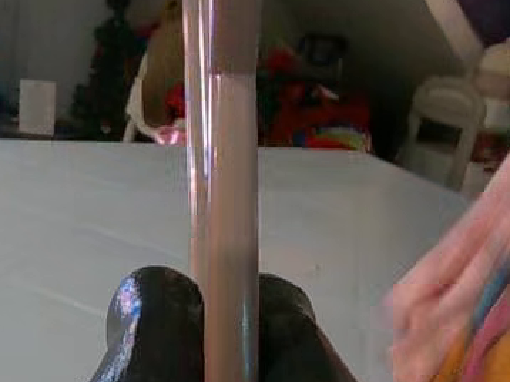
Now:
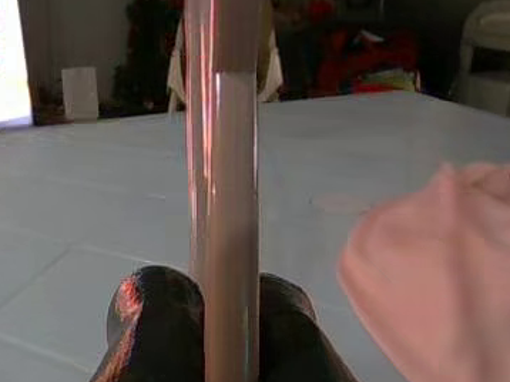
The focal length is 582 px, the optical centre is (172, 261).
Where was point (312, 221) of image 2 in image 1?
hidden
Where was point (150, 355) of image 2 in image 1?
on the gripper
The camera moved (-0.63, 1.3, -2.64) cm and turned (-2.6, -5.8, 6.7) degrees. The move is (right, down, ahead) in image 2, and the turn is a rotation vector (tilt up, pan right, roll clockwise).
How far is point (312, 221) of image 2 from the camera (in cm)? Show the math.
Match in image 1: hidden, so can't triangulate
Estimated depth ≈ 46.0 cm
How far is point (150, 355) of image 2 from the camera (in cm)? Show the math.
Match in image 1: it moves with the camera, so can't triangulate
Estimated depth ≈ 6.7 cm
